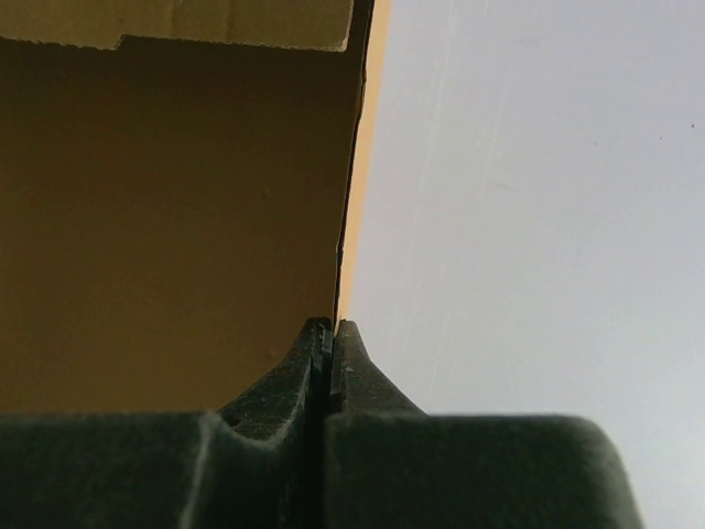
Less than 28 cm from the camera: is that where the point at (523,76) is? No
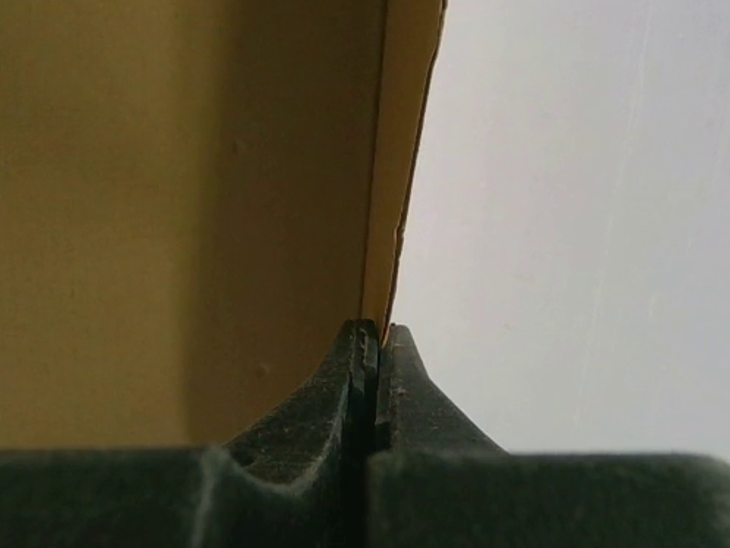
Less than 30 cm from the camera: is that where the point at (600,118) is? No
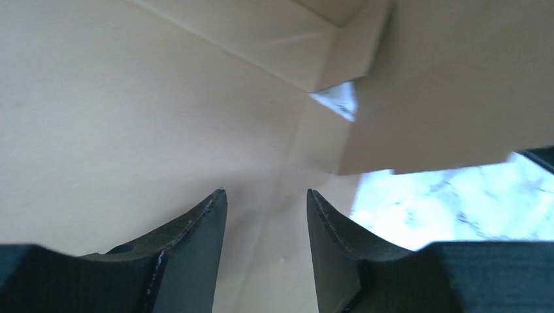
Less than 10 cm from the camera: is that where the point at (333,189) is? No
